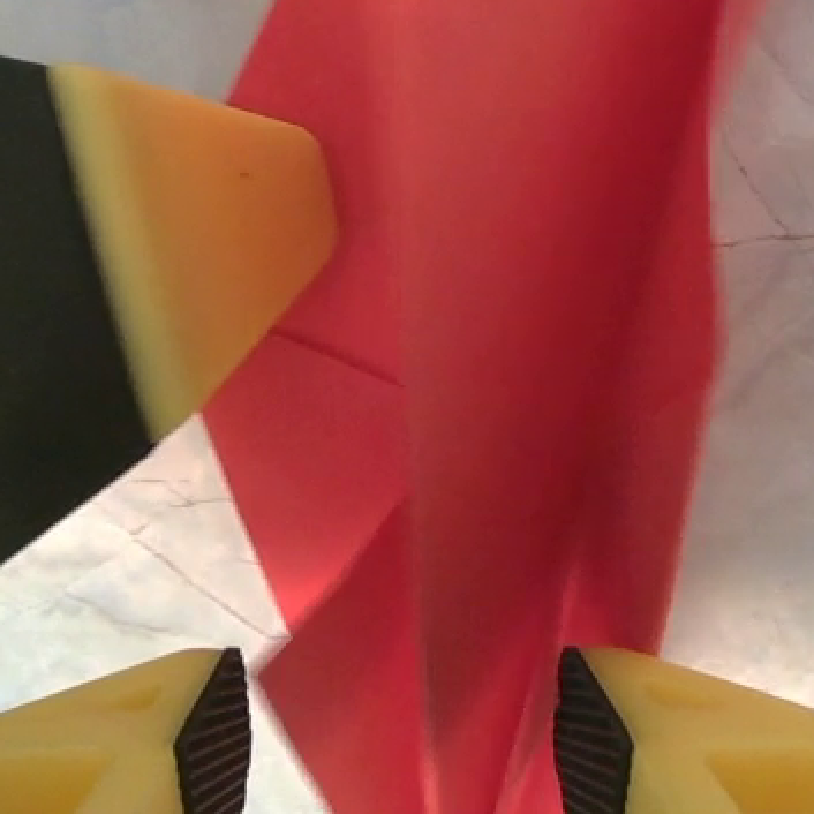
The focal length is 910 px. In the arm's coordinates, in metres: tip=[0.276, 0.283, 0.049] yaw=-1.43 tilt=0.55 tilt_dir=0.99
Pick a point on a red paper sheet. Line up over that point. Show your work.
Red paper sheet: pixel (460, 439)
Going straight down, the gripper lands at: (506, 581)
Offset right in the picture: about -0.006 m
Offset up in the picture: about 0.019 m
Picture right, in the arm's axes = (cos(yaw), sin(yaw)) = (cos(-1.43), sin(-1.43)) = (0.140, -0.990)
Picture up, in the arm's axes = (-sin(yaw), cos(yaw)) = (0.990, 0.140)
Move = offset right * picture right + offset up * picture up = -0.006 * (0.140, -0.990) + 0.019 * (0.990, 0.140) = (0.018, 0.009) m
Goal = tip + move = (0.276, 0.283) + (0.018, 0.009) = (0.294, 0.292) m
Distance to move = sqrt(0.018^2 + 0.009^2) = 0.02012 m
Lined up before moving (within 0.02 m)? 0.02012 >= 0.02, so no
